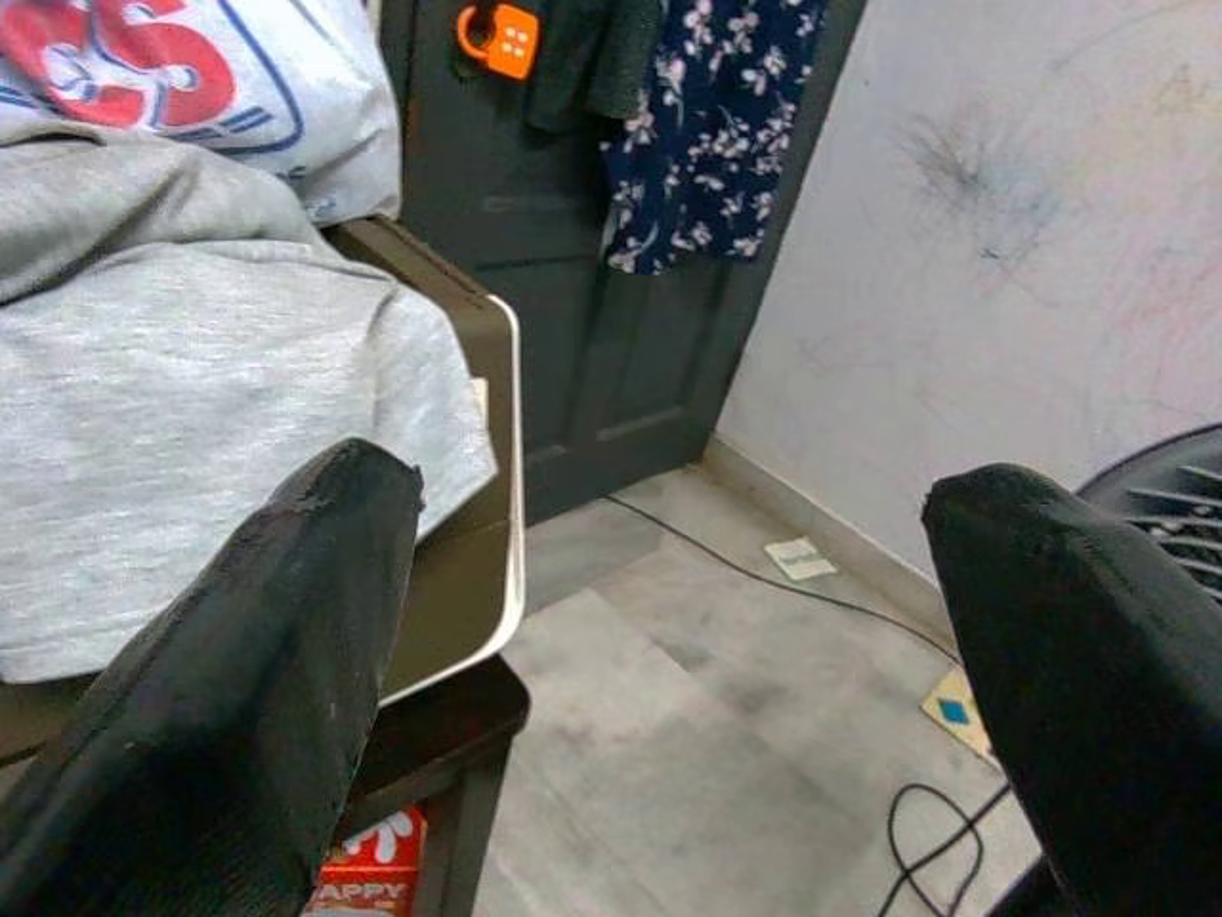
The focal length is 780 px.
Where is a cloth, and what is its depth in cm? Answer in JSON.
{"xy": [600, 42], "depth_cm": 87.0}
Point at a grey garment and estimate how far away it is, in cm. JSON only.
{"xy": [193, 344], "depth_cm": 27.5}
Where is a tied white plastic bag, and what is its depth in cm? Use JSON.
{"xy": [277, 85], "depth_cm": 37.0}
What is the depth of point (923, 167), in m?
1.220
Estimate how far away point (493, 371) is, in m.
0.391
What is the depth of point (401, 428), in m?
0.320
